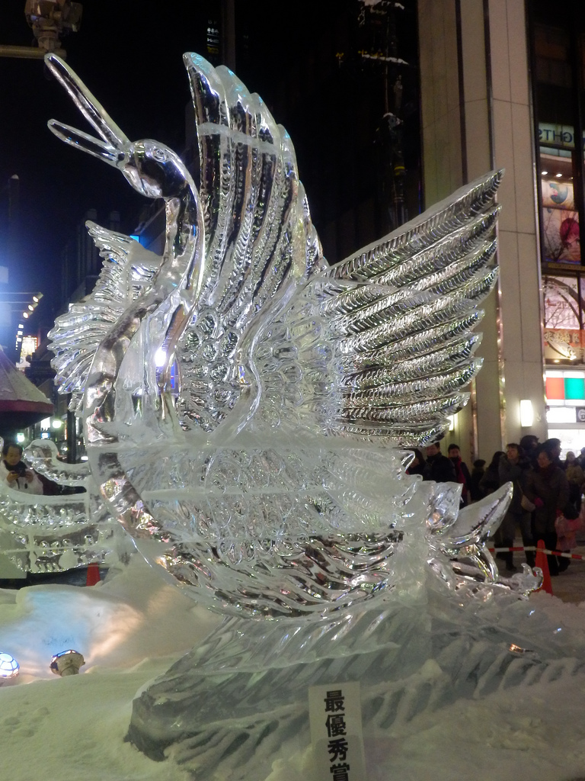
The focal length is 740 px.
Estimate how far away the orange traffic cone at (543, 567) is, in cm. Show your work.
Edge pixels: (538, 540), (547, 593)
Real size ≈ 37.1 cm
Apparent size = √((547 − 538)² + (593 − 540)²) = 54 px
Distance = focal length × real size / apparent size = 740 × 37.1 / 54 = 508.4 cm
